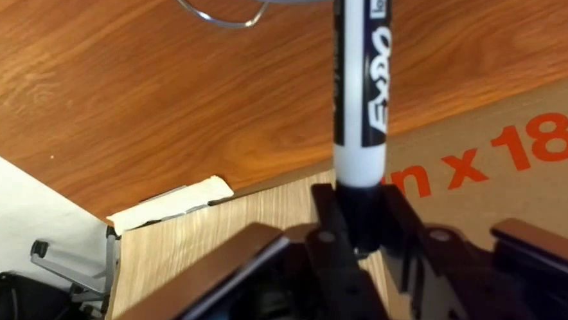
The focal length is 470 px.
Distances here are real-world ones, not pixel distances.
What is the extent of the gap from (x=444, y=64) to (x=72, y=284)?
2102 mm

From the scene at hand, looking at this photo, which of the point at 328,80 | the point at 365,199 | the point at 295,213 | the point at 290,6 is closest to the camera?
the point at 365,199

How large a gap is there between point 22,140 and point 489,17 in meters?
0.302

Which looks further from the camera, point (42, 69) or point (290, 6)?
point (42, 69)

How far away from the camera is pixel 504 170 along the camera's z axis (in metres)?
0.260

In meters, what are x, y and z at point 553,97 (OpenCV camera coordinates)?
(0.150, -0.035, 0.265)

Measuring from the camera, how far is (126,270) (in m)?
0.386

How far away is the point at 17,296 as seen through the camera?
75.94 inches

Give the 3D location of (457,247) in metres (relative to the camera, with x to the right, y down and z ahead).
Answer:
(0.044, 0.023, 0.122)

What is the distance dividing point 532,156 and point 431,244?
165mm

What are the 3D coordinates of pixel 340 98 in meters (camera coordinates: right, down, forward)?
(0.018, -0.020, 0.151)

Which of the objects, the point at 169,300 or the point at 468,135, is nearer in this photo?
the point at 169,300

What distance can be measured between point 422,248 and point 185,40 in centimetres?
18.5

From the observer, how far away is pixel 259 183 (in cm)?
34.8

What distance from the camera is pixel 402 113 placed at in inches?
11.53

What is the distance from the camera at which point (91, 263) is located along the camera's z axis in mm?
1874

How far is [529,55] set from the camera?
25.7 centimetres

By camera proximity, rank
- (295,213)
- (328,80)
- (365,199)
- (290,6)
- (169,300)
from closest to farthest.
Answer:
(169,300) → (365,199) → (290,6) → (328,80) → (295,213)

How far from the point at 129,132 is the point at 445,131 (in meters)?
0.204

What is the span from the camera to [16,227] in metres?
1.678

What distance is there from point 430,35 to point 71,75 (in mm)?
206

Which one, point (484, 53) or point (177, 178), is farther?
point (177, 178)

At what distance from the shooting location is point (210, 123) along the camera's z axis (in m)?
0.306
